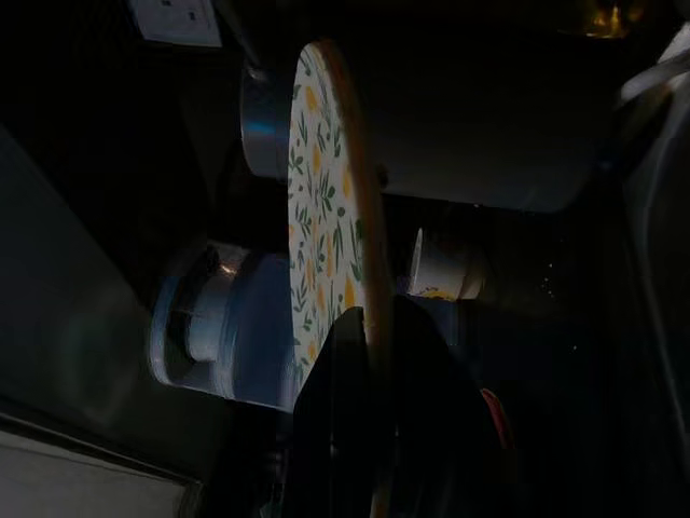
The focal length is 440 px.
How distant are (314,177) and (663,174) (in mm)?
231

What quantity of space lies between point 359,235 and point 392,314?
1.6 centimetres

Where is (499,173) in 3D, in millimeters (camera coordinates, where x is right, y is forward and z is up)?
(110, 303, 54)

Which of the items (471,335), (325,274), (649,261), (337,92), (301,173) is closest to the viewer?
(337,92)

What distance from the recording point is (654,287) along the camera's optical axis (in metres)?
0.259

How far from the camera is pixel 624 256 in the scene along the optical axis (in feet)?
0.913

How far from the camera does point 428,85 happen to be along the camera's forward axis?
29.6 centimetres

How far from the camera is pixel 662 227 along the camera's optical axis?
0.864 feet

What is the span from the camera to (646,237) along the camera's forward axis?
0.274 meters

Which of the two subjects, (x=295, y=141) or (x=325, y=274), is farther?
(x=295, y=141)

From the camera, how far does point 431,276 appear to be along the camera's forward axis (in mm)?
535

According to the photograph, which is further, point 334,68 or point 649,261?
point 649,261

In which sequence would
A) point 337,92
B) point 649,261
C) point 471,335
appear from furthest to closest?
point 471,335, point 649,261, point 337,92

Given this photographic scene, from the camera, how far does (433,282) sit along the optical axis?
0.536 m

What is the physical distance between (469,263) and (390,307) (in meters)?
0.482

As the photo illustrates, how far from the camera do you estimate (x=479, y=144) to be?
11.67 inches

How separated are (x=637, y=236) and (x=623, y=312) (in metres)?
0.049

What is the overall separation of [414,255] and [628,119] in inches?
13.73

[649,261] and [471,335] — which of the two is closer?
[649,261]

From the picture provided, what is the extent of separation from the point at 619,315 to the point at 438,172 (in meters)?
0.149

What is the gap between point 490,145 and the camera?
296mm

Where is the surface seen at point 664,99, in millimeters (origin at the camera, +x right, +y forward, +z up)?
(191, 256, 89)

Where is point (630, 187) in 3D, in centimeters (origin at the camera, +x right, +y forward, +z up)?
(18.9, 28.2, 4.1)
